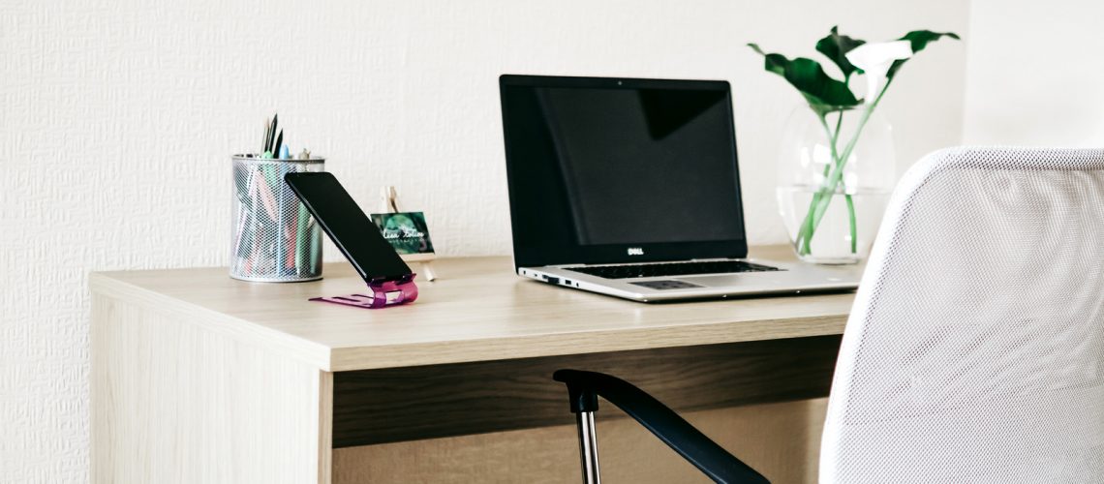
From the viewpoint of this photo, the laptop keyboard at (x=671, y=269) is one hundred eighty-five centimetres away.
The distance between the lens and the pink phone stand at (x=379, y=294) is one hundred fifty-four centimetres.
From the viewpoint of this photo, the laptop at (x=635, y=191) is one hundred ninety-three centimetres away.
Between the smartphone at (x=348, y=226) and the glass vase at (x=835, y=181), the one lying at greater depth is the glass vase.
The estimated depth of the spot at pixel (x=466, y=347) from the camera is one hundred forty centimetres.
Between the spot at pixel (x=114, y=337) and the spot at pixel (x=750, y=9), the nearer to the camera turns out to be the spot at pixel (x=114, y=337).
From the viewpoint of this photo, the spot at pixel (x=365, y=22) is one hundred ninety-three centimetres away.
